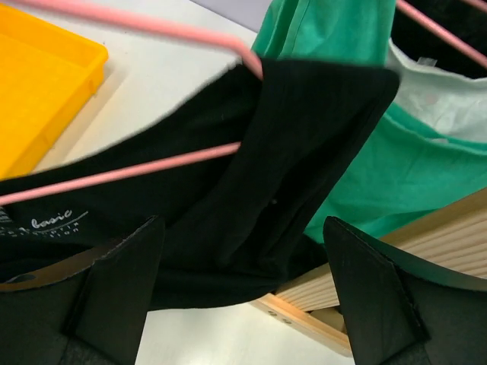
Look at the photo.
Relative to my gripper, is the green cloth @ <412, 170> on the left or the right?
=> right
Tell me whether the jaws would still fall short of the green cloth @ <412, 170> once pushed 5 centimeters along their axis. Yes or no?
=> yes
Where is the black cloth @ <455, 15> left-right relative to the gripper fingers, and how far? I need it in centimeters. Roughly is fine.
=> right by 19 centimeters
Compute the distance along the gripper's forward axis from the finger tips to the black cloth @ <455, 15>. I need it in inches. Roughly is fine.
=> 8 inches
